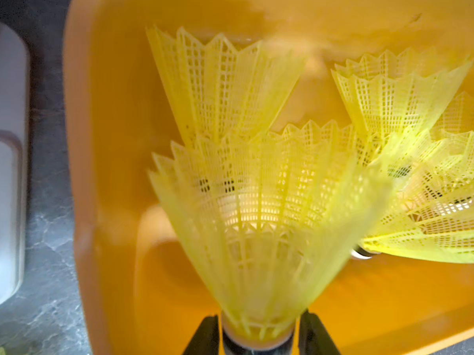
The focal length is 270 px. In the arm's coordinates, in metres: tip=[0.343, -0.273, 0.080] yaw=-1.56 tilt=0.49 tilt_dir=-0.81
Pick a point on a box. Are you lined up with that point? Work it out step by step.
Box: at (417, 299)
Spot straight below the gripper: (259, 328)
Offset right in the image ≈ 0.114 m
Offset up in the image ≈ -0.029 m, ignoring height (the point only appears above the landing spot because of the viewpoint)
Image right, in the arm's axes = (cos(yaw), sin(yaw)) = (cos(-1.56), sin(-1.56)) = (0.011, -1.000)
Image up, in the arm's axes = (-sin(yaw), cos(yaw)) = (1.000, 0.011)
Move = offset right × image right + offset up × image up = 0.114 × (0.011, -1.000) + (-0.029) × (1.000, 0.011) = (-0.028, -0.114) m
Target = tip + move = (0.343, -0.273) + (-0.028, -0.114) = (0.315, -0.387) m
Length of the move = √((-0.028)² + (-0.114)²) = 0.117 m
Lined up (within 0.02 m)? 0.117 ≥ 0.02, so no
